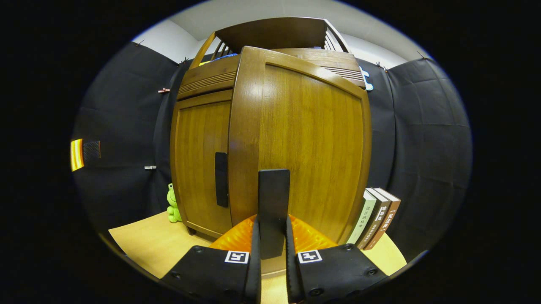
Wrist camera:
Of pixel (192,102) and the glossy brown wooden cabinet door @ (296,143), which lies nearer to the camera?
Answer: glossy brown wooden cabinet door @ (296,143)
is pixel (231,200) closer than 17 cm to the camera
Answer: Yes
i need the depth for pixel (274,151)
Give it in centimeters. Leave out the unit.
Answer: 15
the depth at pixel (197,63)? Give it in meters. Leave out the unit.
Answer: 0.37
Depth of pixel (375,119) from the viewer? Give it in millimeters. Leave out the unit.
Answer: 722
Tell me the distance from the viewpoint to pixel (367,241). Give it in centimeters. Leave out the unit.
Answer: 31
